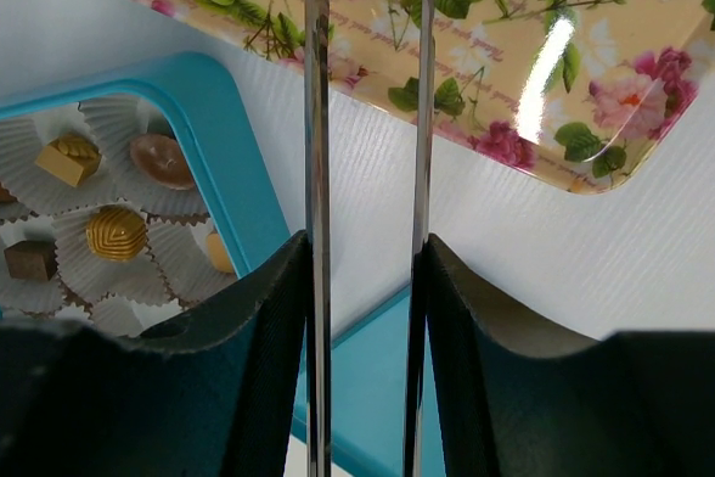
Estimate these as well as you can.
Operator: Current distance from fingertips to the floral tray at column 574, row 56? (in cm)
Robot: 13.1
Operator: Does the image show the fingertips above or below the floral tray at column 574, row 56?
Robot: below
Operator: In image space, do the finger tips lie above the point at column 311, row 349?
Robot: yes
